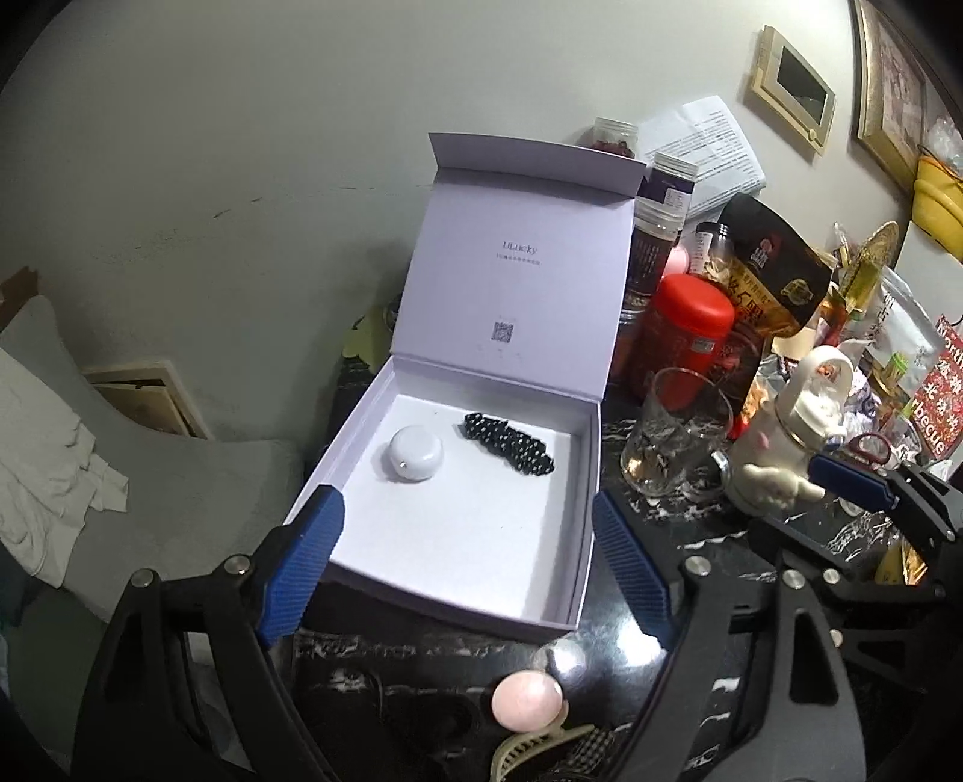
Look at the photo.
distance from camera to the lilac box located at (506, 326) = 0.37 m
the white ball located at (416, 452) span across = 0.05 m
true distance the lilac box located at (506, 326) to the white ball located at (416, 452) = 0.15 m
